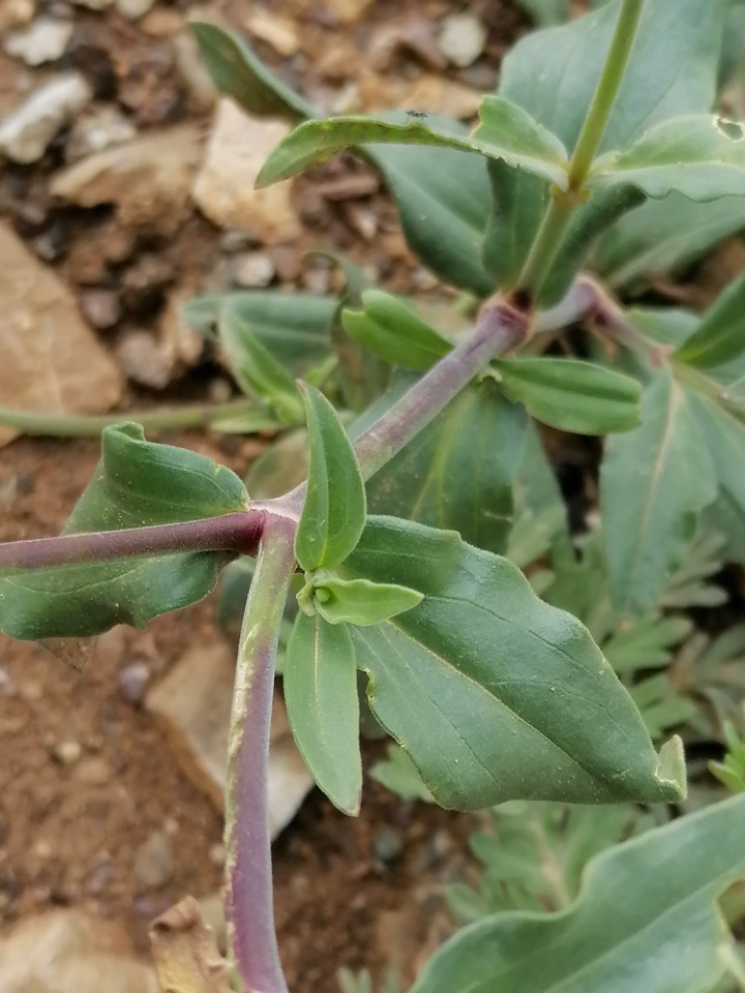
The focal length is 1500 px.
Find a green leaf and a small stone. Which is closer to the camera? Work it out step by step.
Green leaf: at (496, 682), depth ≈ 22.3 cm
Small stone: at (138, 179), depth ≈ 31.8 cm
Comparison: 22.3 < 31.8
Closer to the camera: green leaf
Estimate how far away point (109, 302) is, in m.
0.320
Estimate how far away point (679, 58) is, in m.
0.269
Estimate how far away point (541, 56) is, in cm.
27.5
